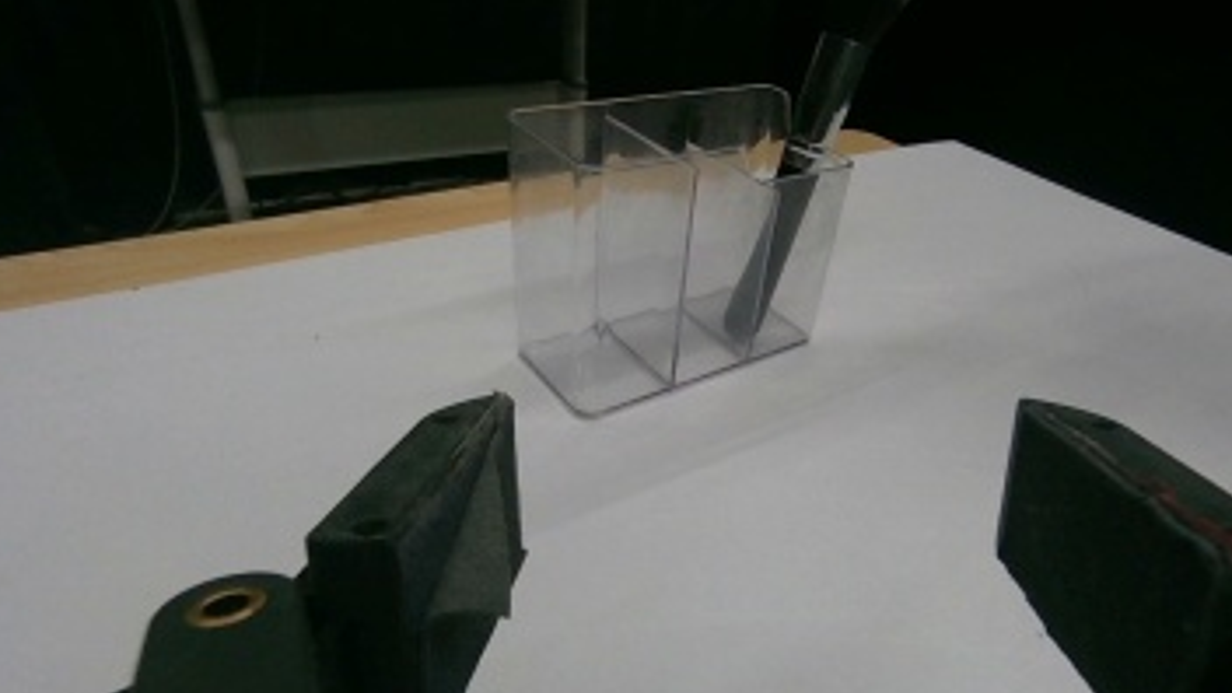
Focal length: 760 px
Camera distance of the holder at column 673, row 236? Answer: It's roughly 27.1 centimetres from the lens.
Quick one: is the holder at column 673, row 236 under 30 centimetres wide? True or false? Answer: True.
